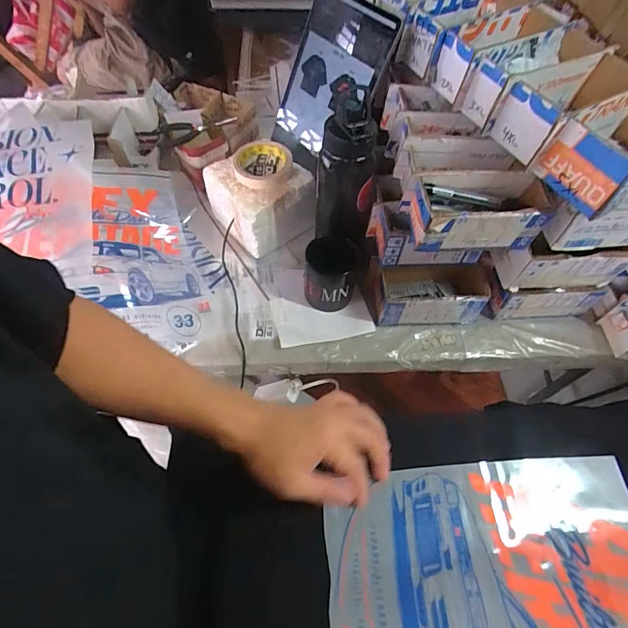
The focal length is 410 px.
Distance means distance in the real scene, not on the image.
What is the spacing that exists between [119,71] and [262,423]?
1579 mm

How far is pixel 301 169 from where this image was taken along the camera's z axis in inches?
26.41

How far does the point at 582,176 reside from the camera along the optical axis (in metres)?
0.442

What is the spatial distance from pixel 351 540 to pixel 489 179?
1.440 feet

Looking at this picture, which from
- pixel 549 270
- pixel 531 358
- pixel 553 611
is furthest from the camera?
pixel 531 358

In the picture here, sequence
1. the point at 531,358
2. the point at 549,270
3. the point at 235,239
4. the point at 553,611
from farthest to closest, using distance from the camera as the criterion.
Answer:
the point at 235,239
the point at 531,358
the point at 549,270
the point at 553,611

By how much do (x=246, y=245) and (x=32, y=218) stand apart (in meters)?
0.310

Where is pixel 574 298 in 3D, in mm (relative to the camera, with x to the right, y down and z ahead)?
(397, -23, 621)

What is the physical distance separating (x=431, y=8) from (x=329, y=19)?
0.157 m

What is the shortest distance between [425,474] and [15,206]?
0.642m

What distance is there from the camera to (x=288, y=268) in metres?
0.711

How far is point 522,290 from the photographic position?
0.608 meters

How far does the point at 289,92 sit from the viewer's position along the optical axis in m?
0.698

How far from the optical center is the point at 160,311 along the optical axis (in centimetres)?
59.3

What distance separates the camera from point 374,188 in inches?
22.72

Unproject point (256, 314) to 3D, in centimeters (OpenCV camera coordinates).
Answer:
(-9.3, 0.0, 65.3)

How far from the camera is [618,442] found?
1.694ft

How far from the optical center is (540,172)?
481mm

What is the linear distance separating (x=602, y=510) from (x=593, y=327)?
1.177ft

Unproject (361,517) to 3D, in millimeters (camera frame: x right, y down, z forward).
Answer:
(45, 192, 385)

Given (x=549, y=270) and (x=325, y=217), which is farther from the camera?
(x=325, y=217)

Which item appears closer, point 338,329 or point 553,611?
point 553,611

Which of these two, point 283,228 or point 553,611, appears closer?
point 553,611
